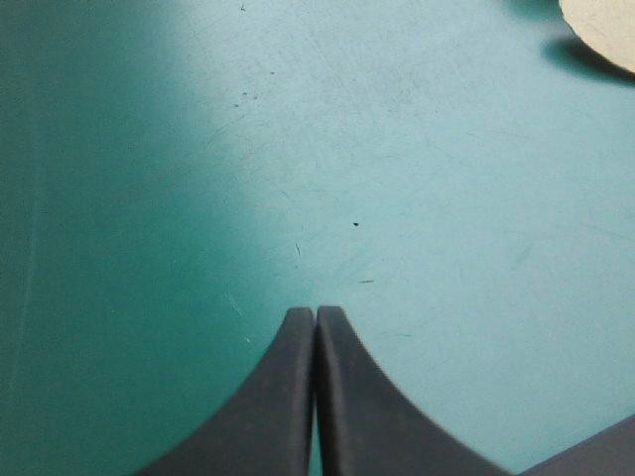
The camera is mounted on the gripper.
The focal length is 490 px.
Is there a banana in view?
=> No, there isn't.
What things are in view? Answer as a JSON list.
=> ["green surface", "pale object with a curved edge", "dark pointed gripper part"]
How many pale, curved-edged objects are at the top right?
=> There is one.
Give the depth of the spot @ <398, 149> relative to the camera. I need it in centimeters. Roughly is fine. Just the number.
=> 35
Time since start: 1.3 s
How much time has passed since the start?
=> 1.3 s have passed since the start.
